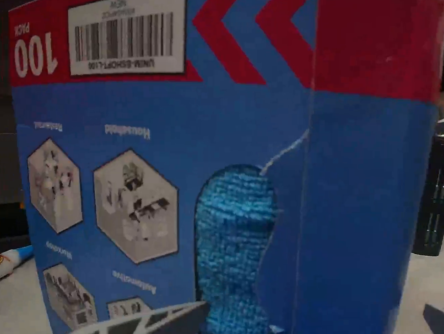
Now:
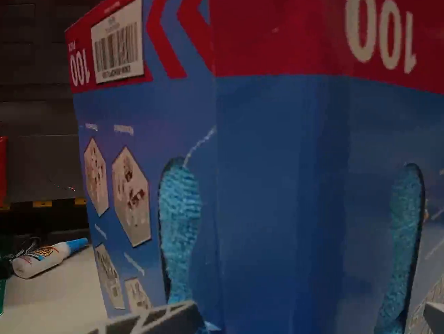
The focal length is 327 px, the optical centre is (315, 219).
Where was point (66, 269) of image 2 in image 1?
[16, 279]
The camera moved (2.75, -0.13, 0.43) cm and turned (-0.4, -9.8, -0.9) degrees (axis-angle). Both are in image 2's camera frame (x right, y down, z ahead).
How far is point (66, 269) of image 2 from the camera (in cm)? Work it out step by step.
Match in image 1: (16, 279)
Lens distortion: too large to triangulate
Depth by eye: about 37.0 cm
